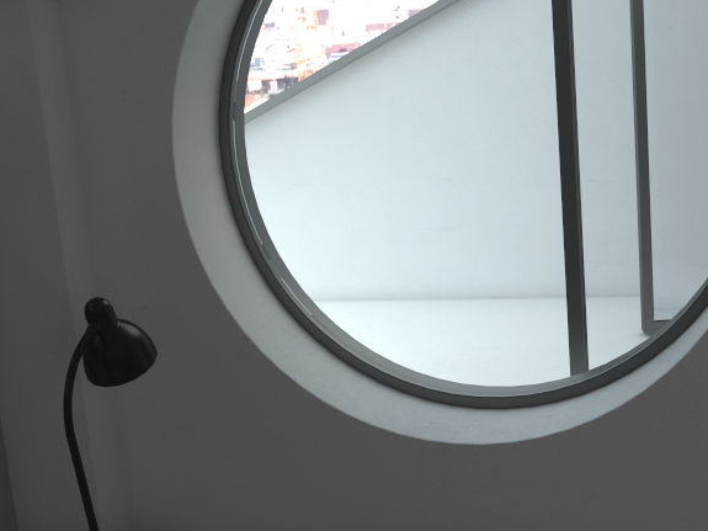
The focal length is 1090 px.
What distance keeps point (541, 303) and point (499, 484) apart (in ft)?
66.3

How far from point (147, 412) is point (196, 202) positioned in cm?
59

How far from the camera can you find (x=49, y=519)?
304 centimetres

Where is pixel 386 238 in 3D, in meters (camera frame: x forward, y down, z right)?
(23.28, -0.57, 0.69)

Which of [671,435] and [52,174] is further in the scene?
[52,174]

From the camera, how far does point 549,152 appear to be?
22.6m

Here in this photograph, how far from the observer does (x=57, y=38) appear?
9.40 ft

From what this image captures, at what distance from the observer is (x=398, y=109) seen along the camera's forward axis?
2309cm

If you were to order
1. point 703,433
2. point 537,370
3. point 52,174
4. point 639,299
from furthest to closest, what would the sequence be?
point 639,299
point 537,370
point 52,174
point 703,433

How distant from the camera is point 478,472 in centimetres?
272

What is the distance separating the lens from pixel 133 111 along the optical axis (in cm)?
286

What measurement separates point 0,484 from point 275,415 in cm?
79

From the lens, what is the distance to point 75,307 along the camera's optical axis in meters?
2.90

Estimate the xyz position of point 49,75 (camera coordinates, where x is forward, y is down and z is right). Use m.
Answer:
(2.83, -0.48, -0.77)

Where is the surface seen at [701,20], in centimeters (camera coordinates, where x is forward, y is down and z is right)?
(4651, -1053, 1492)

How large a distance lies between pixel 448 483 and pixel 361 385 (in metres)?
0.40

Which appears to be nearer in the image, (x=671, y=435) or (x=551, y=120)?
(x=671, y=435)

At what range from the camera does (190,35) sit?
2.79m

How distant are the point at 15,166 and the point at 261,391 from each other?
2.81 ft

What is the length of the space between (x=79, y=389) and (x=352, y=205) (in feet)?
67.2

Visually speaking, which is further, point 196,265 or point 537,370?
point 537,370

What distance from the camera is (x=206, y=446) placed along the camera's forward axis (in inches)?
117

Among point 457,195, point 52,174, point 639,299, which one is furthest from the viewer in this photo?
point 639,299
